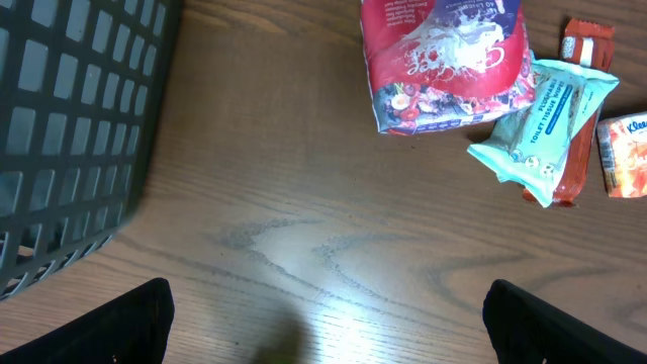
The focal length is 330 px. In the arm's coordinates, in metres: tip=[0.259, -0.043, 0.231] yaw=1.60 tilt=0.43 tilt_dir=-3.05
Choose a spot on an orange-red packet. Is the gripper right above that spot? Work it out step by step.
Orange-red packet: at (587, 43)
Going straight down, the gripper lands at: (332, 207)
Gap right in the image ≈ 0.234 m
Gap up in the image ≈ 0.156 m
Image right, in the arm's axes = (cos(yaw), sin(yaw)) = (cos(1.60), sin(1.60)) = (-0.029, 1.000)
Image up, in the arm's axes = (-sin(yaw), cos(yaw)) = (-1.000, -0.029)
Move = gap right × image right + gap up × image up = 0.234 × (-0.029, 1.000) + 0.156 × (-1.000, -0.029) = (-0.163, 0.229) m
New position = tip + move = (0.259, -0.043) + (-0.163, 0.229) = (0.096, 0.186) m
Distance to move = √((-0.163)² + 0.229²) = 0.281 m
Lined up (within 0.02 m)? 0.281 ≥ 0.02, so no
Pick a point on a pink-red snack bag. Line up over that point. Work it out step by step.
Pink-red snack bag: at (448, 52)
Going straight down, the gripper lands at: (332, 207)
Gap right in the image ≈ 0.093 m
Gap up in the image ≈ 0.133 m
Image right, in the arm's axes = (cos(yaw), sin(yaw)) = (cos(1.60), sin(1.60)) = (-0.029, 1.000)
Image up, in the arm's axes = (-sin(yaw), cos(yaw)) = (-1.000, -0.029)
Move = gap right × image right + gap up × image up = 0.093 × (-0.029, 1.000) + 0.133 × (-1.000, -0.029) = (-0.136, 0.089) m
New position = tip + move = (0.259, -0.043) + (-0.136, 0.089) = (0.123, 0.046) m
Distance to move = √((-0.136)² + 0.089²) = 0.163 m
Lined up to begin with (within 0.02 m)? 0.163 ≥ 0.02, so no
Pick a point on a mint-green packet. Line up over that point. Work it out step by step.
Mint-green packet: at (524, 151)
Going straight down, the gripper lands at: (332, 207)
Gap right in the image ≈ 0.165 m
Gap up in the image ≈ 0.056 m
Image right, in the arm's axes = (cos(yaw), sin(yaw)) = (cos(1.60), sin(1.60)) = (-0.029, 1.000)
Image up, in the arm's axes = (-sin(yaw), cos(yaw)) = (-1.000, -0.029)
Move = gap right × image right + gap up × image up = 0.165 × (-0.029, 1.000) + 0.056 × (-1.000, -0.029) = (-0.061, 0.163) m
New position = tip + move = (0.259, -0.043) + (-0.061, 0.163) = (0.198, 0.120) m
Distance to move = √((-0.061)² + 0.163²) = 0.174 m
Lined up to begin with (within 0.02 m)? 0.174 ≥ 0.02, so no
